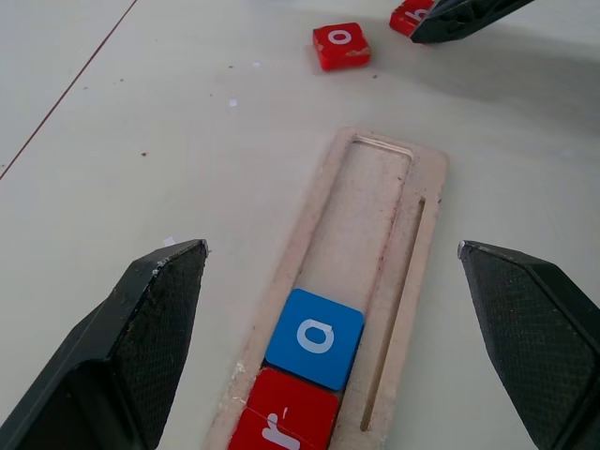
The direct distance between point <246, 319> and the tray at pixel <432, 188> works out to 105 millimetres.
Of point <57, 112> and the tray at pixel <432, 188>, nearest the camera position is the tray at pixel <432, 188>.
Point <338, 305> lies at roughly 148 millimetres from the camera.
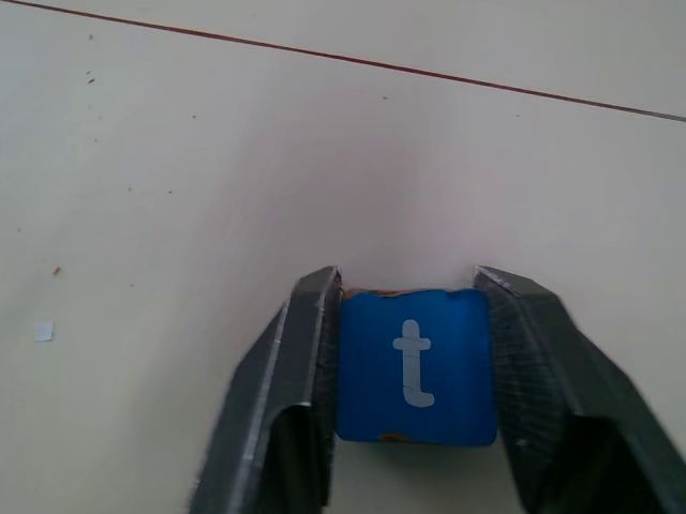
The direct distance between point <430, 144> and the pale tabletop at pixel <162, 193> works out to 80 millimetres.
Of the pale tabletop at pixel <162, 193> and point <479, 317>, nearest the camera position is point <479, 317>.
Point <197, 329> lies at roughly 103 millimetres from the camera.
